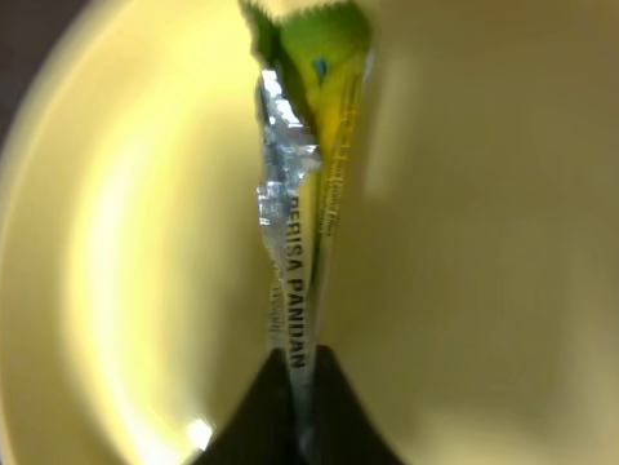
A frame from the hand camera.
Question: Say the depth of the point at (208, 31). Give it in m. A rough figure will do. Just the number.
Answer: 0.09

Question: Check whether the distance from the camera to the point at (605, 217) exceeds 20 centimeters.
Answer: No

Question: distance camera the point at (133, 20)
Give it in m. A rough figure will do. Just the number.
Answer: 0.09

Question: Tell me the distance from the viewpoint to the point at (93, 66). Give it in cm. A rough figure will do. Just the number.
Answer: 9

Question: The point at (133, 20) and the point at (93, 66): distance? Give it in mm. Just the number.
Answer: 13

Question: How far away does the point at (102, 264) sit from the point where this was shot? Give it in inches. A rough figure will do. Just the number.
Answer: 4

